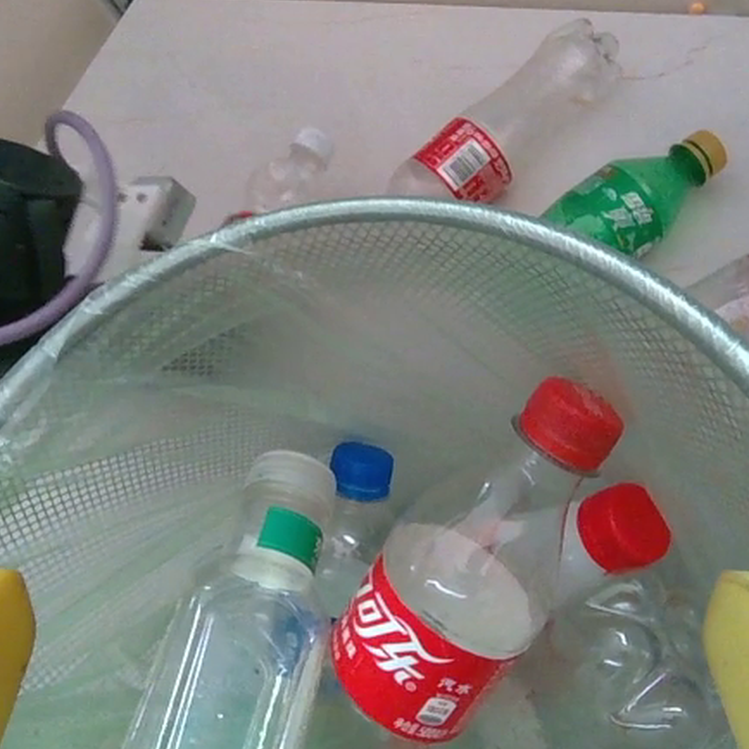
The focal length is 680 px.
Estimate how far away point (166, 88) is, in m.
0.719
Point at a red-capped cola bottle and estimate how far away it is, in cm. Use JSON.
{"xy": [432, 639], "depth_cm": 21.8}
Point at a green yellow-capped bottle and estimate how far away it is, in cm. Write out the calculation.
Position in the image: (630, 199)
Endpoints: (617, 160), (668, 228)
Size in the image = √((668 - 617)² + (228 - 160)²) = 85 px
Physical size ≈ 5.2 cm
Depth = focal length × physical size / size in the image = 680 × 5.2 / 85 = 41.6 cm
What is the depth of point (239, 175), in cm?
62.6
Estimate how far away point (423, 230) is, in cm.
19.6
